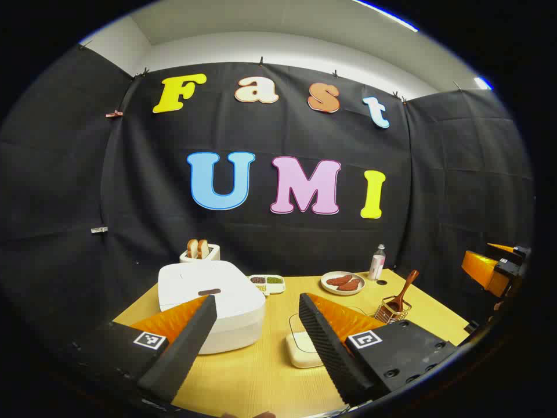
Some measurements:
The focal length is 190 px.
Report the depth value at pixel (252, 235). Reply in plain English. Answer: Approximately 33.9 inches.
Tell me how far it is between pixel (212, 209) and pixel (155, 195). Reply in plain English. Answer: The distance is about 11.9 inches.
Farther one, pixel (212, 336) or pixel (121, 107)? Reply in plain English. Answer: Pixel (121, 107) is the more distant one.
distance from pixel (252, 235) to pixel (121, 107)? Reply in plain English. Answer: Somewhere around 45.8 inches.
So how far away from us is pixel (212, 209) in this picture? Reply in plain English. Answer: About 32.6 inches.
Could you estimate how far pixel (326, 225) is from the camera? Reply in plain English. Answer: Somewhere near 35.2 inches.
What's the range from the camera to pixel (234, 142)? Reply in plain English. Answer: Around 32.6 inches.
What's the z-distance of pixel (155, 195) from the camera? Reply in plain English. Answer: 29.6 inches from the camera.
